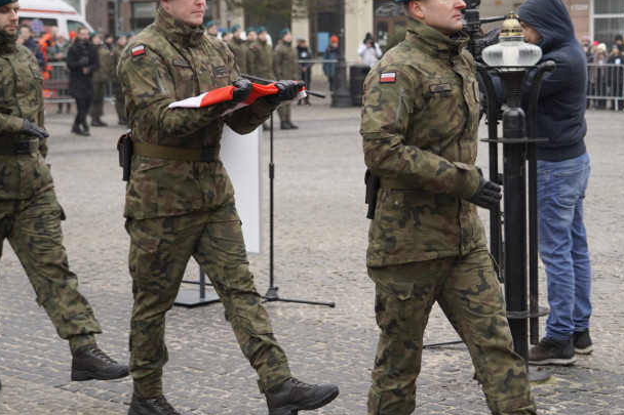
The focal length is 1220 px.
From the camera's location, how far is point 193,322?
25.6 feet

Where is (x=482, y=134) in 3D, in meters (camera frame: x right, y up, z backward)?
(2.48, 1.06, -17.60)

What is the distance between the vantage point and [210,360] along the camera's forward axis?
681 cm

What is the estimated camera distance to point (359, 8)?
50818 mm

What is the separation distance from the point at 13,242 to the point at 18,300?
2111 millimetres

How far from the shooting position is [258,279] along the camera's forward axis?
29.5 ft

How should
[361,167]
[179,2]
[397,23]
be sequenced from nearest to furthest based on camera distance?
[179,2]
[361,167]
[397,23]

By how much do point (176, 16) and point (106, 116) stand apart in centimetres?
2385

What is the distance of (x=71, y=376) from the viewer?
636 cm

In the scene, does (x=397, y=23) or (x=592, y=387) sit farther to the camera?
(x=397, y=23)

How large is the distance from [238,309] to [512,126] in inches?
60.7

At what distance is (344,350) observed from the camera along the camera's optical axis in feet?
22.6

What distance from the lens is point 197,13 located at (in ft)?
18.1

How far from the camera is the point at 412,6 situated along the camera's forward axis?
15.4 ft

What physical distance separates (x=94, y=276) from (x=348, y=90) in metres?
23.1

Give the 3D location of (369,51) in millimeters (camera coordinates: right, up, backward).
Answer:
(1646, 4435, -34542)

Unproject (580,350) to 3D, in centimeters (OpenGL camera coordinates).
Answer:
(148, -79, -669)

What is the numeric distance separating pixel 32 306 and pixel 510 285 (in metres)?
3.81

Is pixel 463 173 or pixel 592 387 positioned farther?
pixel 592 387

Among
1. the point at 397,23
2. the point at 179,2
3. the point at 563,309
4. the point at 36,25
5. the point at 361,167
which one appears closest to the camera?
the point at 179,2

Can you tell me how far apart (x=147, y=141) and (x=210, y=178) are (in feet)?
1.08

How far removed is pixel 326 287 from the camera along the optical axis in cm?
868
